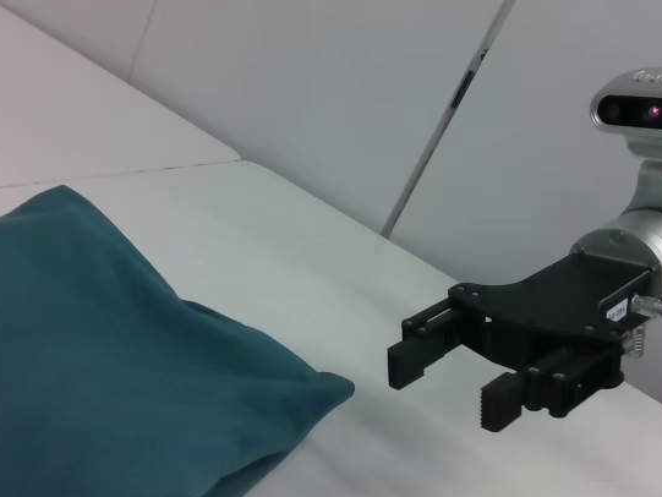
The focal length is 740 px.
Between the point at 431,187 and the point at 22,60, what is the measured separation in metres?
0.461

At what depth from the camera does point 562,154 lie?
76.5 centimetres

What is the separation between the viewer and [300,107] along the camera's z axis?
33.77 inches

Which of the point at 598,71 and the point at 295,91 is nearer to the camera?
the point at 598,71

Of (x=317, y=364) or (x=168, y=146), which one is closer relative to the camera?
(x=317, y=364)

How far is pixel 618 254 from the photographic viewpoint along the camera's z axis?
39.4cm

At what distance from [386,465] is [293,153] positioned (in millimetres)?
506

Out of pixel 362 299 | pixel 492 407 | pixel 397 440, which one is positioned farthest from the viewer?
pixel 362 299

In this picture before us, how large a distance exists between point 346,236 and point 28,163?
32.9cm

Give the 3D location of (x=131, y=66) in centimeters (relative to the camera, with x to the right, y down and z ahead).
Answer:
(-24.5, -22.4, 92.5)

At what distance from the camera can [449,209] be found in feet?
2.691

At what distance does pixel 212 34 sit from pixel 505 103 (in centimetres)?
34.7

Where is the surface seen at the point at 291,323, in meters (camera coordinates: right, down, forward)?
(-0.029, 0.055, 0.545)

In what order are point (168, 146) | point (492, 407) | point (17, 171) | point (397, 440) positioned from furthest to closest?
point (168, 146) > point (17, 171) > point (397, 440) > point (492, 407)

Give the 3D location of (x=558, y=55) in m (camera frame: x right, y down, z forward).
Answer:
(0.222, -0.189, 0.746)

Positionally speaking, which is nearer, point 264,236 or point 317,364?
point 317,364

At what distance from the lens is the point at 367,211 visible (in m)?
0.857

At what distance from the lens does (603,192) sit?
2.493 ft

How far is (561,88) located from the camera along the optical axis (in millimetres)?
751

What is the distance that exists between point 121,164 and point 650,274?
467 mm

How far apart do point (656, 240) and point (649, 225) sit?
12 mm

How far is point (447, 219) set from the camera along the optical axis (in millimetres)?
824

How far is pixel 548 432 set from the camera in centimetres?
57.7
